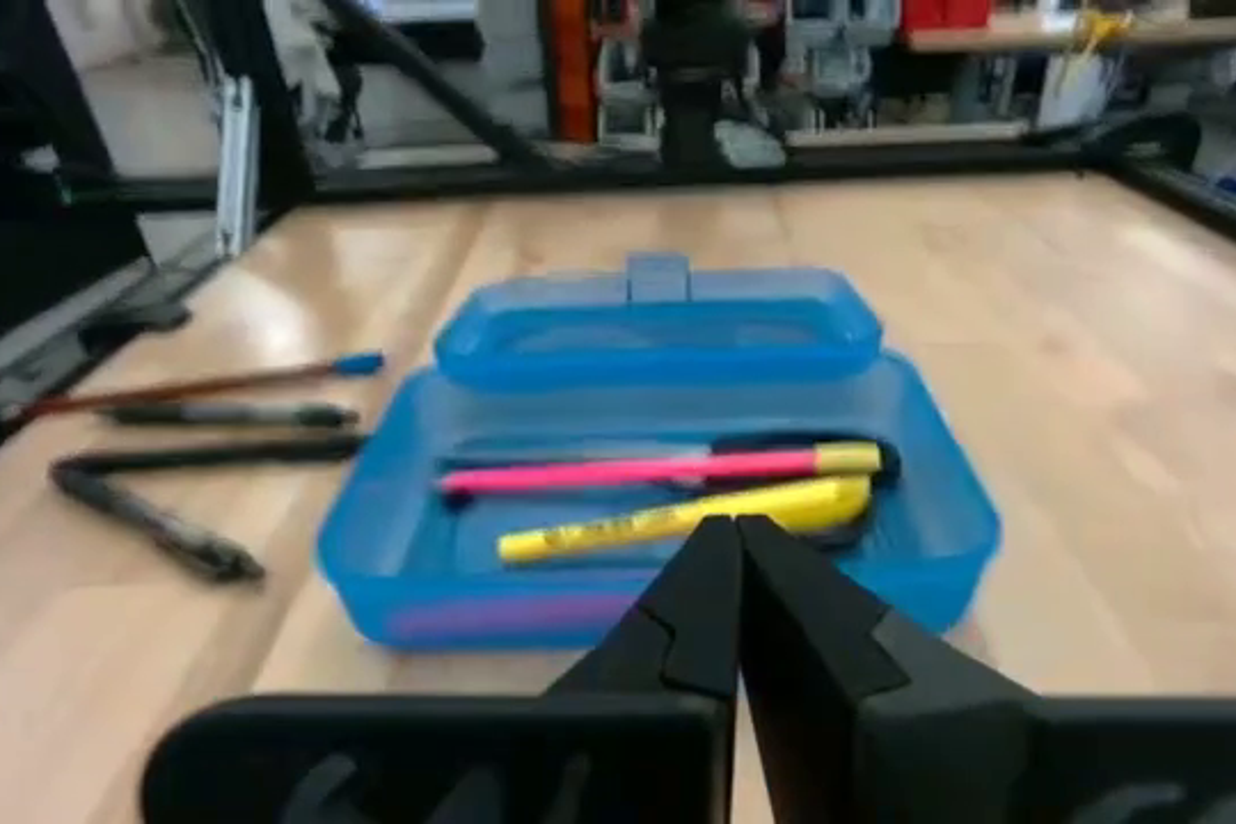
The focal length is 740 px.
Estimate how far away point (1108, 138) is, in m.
0.640
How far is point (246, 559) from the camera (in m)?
0.275
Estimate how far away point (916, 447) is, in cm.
29.4
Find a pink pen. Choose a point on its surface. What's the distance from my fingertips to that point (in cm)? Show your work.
Where the fingertips would meet: at (731, 542), depth ~ 10.9 cm
Pink pen: at (637, 477), depth ~ 29.6 cm
Ahead = object depth - fingertip depth = 29.6 - 10.9 = 18.7 cm
Right of the fingertips ~ -1.9 cm
Down from the fingertips ~ 0.6 cm
Total distance = sqrt(ahead**2 + right**2 + down**2) = sqrt(18.7**2 + (-1.9)**2 + 0.6**2) = 18.8 cm
